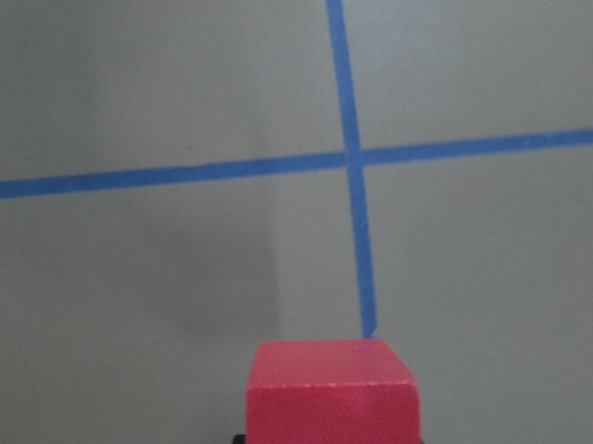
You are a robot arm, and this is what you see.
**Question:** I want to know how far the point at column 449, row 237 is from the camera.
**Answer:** Estimated at 0.26 meters.

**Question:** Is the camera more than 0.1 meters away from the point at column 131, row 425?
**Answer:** yes

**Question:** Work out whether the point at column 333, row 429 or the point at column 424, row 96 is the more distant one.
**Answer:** The point at column 424, row 96 is the more distant one.

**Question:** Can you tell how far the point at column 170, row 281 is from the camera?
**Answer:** The point at column 170, row 281 sits about 0.25 meters away.

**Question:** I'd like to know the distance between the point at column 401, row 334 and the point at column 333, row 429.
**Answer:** The distance is about 0.14 meters.

